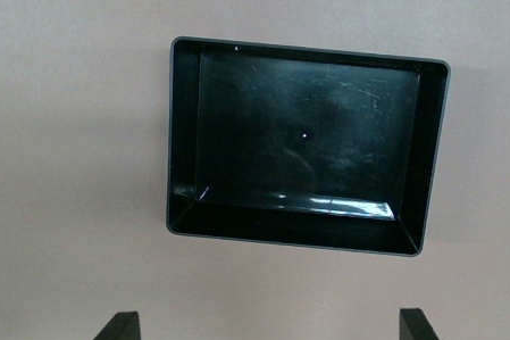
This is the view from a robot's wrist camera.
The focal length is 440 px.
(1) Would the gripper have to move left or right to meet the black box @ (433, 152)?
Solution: right
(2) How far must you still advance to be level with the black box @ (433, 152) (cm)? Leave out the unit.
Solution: 38
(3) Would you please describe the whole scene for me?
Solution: A black rectangular tray with raised sides sits on a plain beige surface, seen from above. There is nothing inside it, though its shiny interior shows some reflections and light marks. Two dark gripper fingertips are partly visible along the bottom edge of the photo.
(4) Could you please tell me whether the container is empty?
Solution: Yes, the container is empty.
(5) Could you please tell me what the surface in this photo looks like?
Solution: A plain, pale beige surface
